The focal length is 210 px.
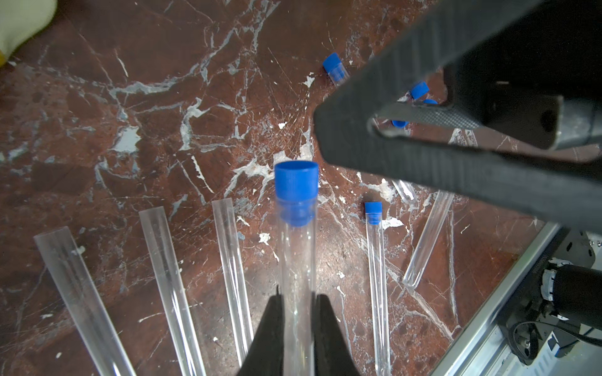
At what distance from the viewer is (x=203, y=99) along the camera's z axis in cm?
17.3

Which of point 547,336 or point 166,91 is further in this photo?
point 547,336

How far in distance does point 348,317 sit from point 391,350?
6.3cm

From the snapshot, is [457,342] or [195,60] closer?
[195,60]

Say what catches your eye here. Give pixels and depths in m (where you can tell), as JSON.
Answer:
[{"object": "tabletop", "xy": [130, 97], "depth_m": 0.158}, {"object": "clear test tube", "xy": [298, 254]}, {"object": "blue stopper", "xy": [295, 182]}]

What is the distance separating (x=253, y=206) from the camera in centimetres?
18.1

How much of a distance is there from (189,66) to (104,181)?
0.340 ft

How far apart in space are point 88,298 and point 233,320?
0.325 ft

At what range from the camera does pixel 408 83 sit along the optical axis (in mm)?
44

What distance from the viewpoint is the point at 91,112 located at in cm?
15.1

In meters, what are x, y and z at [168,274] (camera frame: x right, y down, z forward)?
(-0.099, 0.062, 0.159)

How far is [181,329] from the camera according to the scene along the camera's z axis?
161 millimetres

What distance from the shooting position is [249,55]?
186 millimetres

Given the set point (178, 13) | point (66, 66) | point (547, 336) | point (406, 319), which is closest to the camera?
point (66, 66)

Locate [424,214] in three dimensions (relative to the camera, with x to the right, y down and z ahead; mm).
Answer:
(139, 28, 236)

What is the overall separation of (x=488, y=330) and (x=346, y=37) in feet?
1.176

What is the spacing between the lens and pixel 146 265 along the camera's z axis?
0.156 m

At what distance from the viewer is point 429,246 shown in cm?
23.3
